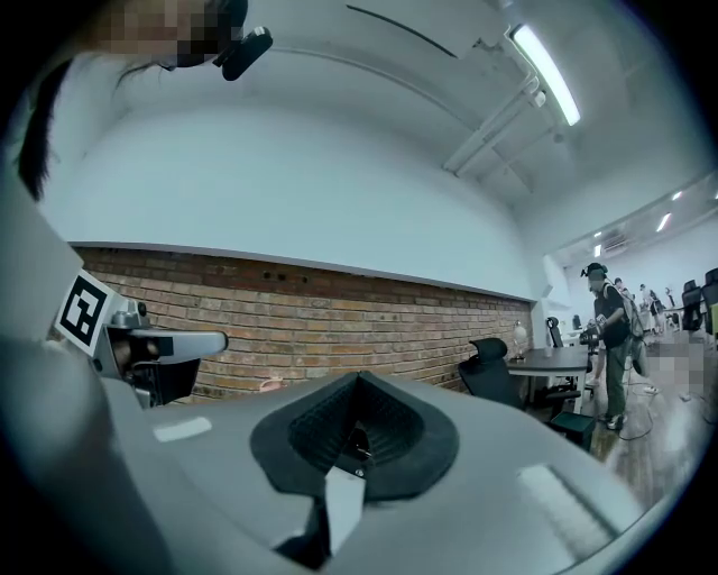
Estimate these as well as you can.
Q: Please determine how far apart the spot at (x=226, y=170) and the spot at (x=476, y=373) are.
A) 136.0 cm
B) 197.4 cm
C) 286.4 cm
D) 415.6 cm
A: B
Q: I'm wondering how far the spot at (x=516, y=270) is from the spot at (x=325, y=370).
A) 239.5 cm
B) 508.9 cm
A: A
Q: What depth does the camera see the spot at (x=304, y=273) at?
A) 47.7 cm
B) 25.7 cm
C) 88.3 cm
A: C
Q: Give me the range from the camera to the spot at (x=226, y=170).
A) 277.0 cm
B) 71.8 cm
C) 112.6 cm
D) 176.6 cm
A: B
Q: Does the camera see the spot at (x=274, y=215) from a shorter distance than the spot at (x=516, y=270)?
A) No
B) Yes
A: B
Q: Tell me the distance between the spot at (x=315, y=248) and the spot at (x=304, y=273).
A) 69.3 cm
B) 16.5 cm
C) 142.0 cm
D) 33.8 cm
A: B
Q: If I'm looking through this camera, how far away is the spot at (x=315, y=248)?
A) 79.3 cm
B) 49.4 cm
C) 30.8 cm
A: A
Q: From where this photo was taken, how far away is the spot at (x=325, y=370)?
A) 174.3 cm
B) 80.1 cm
C) 118.2 cm
D) 257.1 cm
A: B
